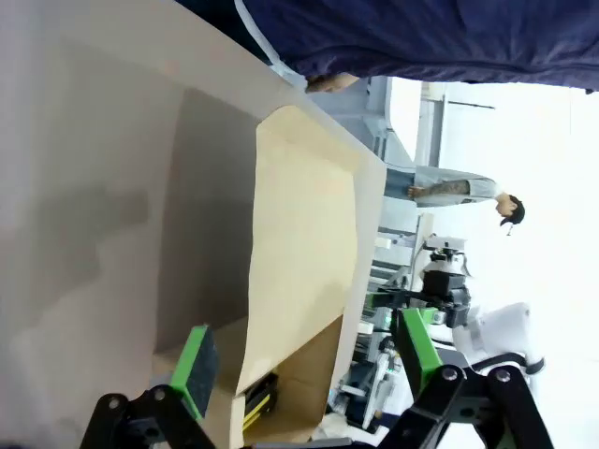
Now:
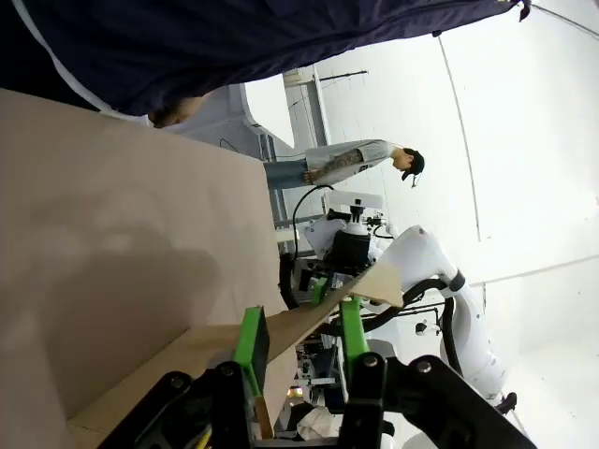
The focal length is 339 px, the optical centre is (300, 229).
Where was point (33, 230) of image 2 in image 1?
[194, 162]
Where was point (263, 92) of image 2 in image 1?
[402, 98]
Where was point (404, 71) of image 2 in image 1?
[530, 119]
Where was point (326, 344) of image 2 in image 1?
[370, 357]
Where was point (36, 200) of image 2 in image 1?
[205, 136]
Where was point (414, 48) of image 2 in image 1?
[544, 98]
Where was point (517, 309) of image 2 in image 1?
[555, 389]
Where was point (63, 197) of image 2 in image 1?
[228, 141]
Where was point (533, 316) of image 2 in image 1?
[567, 402]
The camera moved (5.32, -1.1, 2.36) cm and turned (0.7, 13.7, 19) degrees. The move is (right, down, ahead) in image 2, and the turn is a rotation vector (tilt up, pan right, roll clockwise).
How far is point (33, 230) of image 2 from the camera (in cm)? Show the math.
Match in image 1: (194, 162)
Lens distortion: too large to triangulate
Depth by eye ≈ 20.5 cm
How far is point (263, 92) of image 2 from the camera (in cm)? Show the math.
Match in image 1: (402, 98)
Lens distortion: too large to triangulate
Depth by eye ≈ 94.9 cm
